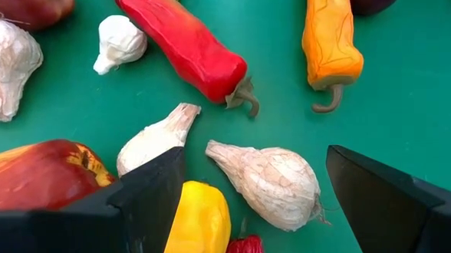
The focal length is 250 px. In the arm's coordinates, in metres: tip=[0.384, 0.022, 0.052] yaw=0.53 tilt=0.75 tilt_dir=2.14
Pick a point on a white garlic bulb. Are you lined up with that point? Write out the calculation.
White garlic bulb: at (270, 174)
Going straight down, the gripper lands at: (251, 171)
Gap right in the picture ≈ 0.009 m
Gap up in the picture ≈ -0.002 m
Picture right, in the arm's axes = (cos(yaw), sin(yaw)) = (cos(0.53), sin(0.53)) = (0.863, 0.506)
Picture up, in the arm's axes = (-sin(yaw), cos(yaw)) = (-0.506, 0.863)
Move = gap right · picture right + gap up · picture up = 0.009 · (0.863, 0.506) + (-0.002) · (-0.506, 0.863) = (0.009, 0.003) m
New position = tip + move = (0.384, 0.022) + (0.009, 0.003) = (0.393, 0.025) m
Distance to move = √(0.009² + 0.003²) = 0.009 m
Lined up (within 0.02 m)? 0.009 < 0.02, so yes
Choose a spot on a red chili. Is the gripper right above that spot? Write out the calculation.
Red chili: at (209, 66)
Going straight down, the gripper lands at: (251, 171)
Gap right in the picture ≈ -0.025 m
Gap up in the picture ≈ 0.068 m
Picture right, in the arm's axes = (cos(yaw), sin(yaw)) = (cos(0.53), sin(0.53)) = (0.863, 0.506)
Picture up, in the arm's axes = (-sin(yaw), cos(yaw)) = (-0.506, 0.863)
Move = gap right · picture right + gap up · picture up = -0.025 · (0.863, 0.506) + 0.068 · (-0.506, 0.863) = (-0.056, 0.046) m
New position = tip + move = (0.384, 0.022) + (-0.056, 0.046) = (0.328, 0.068) m
Distance to move = √((-0.056)² + 0.046²) = 0.072 m
Lined up (within 0.02 m)? 0.072 ≥ 0.02, so no
